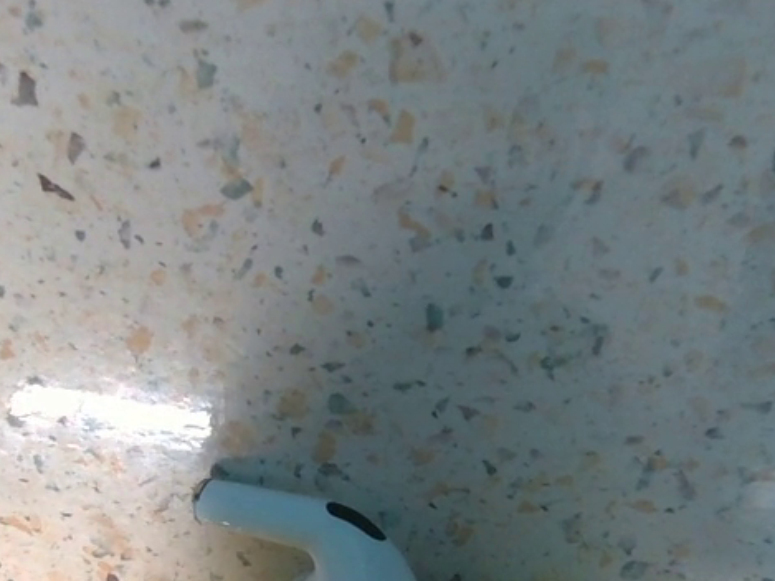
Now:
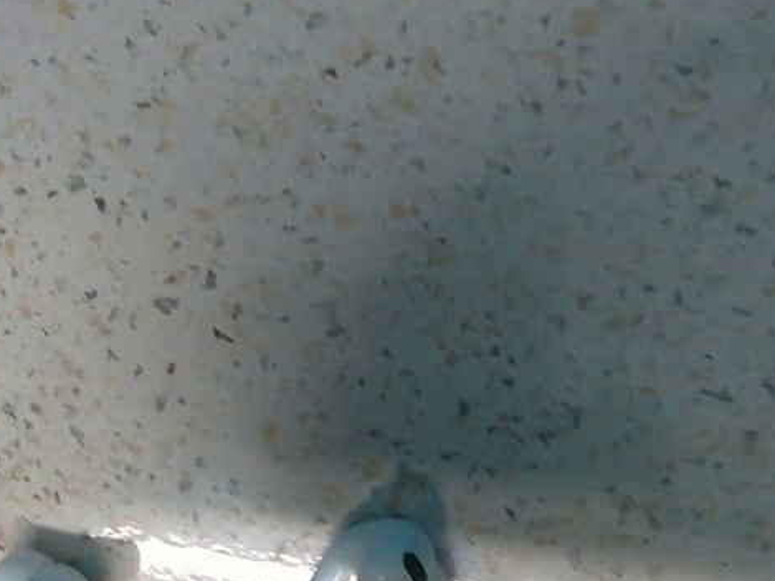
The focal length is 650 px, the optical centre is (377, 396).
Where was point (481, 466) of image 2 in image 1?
[453, 403]
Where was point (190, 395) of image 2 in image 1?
[11, 282]
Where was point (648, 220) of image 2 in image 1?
[756, 23]
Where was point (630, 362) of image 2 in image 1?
[688, 259]
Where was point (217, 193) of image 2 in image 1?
out of view
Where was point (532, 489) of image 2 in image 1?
[524, 437]
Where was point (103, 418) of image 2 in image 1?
out of view
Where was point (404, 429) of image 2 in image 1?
[342, 347]
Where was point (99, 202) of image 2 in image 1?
out of view
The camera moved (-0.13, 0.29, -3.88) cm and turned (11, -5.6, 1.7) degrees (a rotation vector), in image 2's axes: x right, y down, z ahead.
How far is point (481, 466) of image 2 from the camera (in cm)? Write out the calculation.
Match in image 1: (453, 403)
Lens distortion: small
Without the rotation = (453, 403) rotated by (-11, 5.6, -1.7) degrees = (523, 528)
Parallax in y = 528 - 466 = 62 px
Pixels from centre = 528 - 396 = 132 px
Depth = (focal length * move down - pixels from centre * move ahead) / parallax = (650 * 0.29 - 132 * (-3.88)) / 62 = (188.5 - (-512.16)) / 62 = 700.66 / 62 = 11.3 cm
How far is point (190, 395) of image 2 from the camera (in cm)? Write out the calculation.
Match in image 1: (11, 282)
Lens distortion: small
Without the rotation = (11, 282) rotated by (-11, 5.6, -1.7) degrees = (94, 420)
Parallax in x = 94 - 190 = -96 px
Pixels from centre = 94 - 377 = -283 px
Depth = (focal length * move right - pixels from centre * move ahead) / parallax = (650 * (-0.13) - (-283) * (-3.88)) / (-96) = (-84.5 - 1098.04) / (-96) = -1182.54 / (-96) = 12.3 cm
